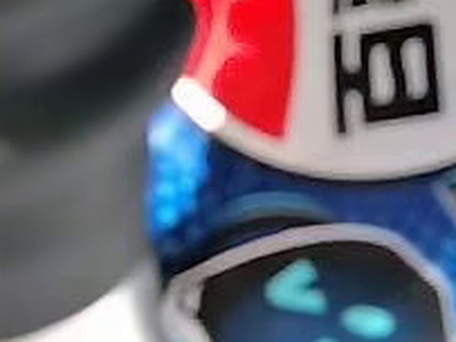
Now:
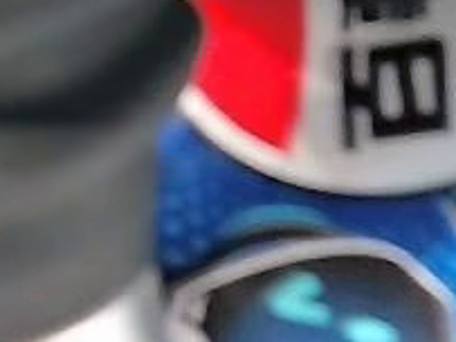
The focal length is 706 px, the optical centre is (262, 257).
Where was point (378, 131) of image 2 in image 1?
moved
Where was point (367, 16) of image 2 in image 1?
moved
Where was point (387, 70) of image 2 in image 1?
moved
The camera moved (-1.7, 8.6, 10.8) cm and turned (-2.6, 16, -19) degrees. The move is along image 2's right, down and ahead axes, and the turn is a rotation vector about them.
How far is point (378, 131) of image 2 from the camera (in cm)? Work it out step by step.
Match in image 1: it moved, so can't triangulate
Depth by eye ≈ 6.8 cm
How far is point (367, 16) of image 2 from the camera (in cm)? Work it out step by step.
Match in image 1: it moved, so can't triangulate
Depth by eye ≈ 7.1 cm
